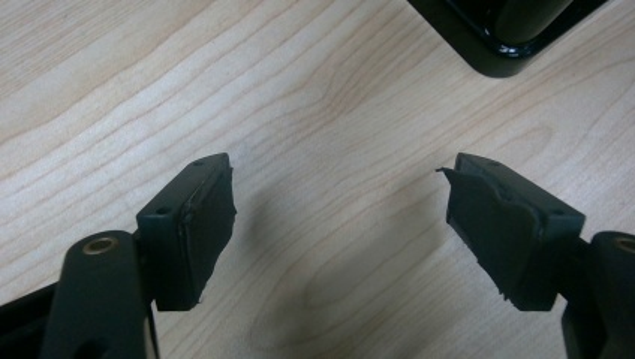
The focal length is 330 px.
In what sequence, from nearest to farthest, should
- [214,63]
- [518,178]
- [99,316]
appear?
1. [99,316]
2. [518,178]
3. [214,63]

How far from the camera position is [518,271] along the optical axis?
0.219ft

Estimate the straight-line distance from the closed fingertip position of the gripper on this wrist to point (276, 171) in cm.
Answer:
2.6

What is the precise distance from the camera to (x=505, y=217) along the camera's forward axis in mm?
70

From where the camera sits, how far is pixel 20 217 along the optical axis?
0.119 meters

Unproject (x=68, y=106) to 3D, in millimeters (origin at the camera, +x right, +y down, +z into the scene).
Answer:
(-98, -29, 126)

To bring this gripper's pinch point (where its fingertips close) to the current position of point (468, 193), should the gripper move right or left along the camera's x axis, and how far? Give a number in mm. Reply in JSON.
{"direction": "right", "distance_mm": 29}

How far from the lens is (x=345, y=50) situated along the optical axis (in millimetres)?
126

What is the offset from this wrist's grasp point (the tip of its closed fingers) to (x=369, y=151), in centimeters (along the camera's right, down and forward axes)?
(0.9, -1.2, 0.6)

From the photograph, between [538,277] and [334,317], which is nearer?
[538,277]

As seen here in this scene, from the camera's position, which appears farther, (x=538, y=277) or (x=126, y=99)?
(x=126, y=99)

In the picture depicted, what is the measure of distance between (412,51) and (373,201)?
0.197 feet

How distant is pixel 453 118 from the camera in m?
0.119

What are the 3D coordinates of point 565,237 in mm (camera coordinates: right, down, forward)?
(47, 11, 61)

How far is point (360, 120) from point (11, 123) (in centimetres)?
13.5

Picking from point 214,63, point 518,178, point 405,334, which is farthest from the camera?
point 214,63

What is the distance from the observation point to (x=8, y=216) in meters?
0.119

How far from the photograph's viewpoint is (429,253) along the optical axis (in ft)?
0.364

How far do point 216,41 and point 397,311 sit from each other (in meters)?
0.122

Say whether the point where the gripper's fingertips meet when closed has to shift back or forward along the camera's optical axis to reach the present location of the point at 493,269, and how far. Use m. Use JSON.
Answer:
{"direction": "back", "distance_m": 0.036}

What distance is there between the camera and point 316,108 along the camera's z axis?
12.2cm

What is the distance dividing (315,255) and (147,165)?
7.1cm

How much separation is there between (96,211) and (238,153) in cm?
5.6

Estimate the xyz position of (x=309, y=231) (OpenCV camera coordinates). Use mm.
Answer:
(-3, 18, 114)

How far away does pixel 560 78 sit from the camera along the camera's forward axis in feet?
0.393

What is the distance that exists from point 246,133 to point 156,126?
0.035m

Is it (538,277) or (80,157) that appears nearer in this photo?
(538,277)
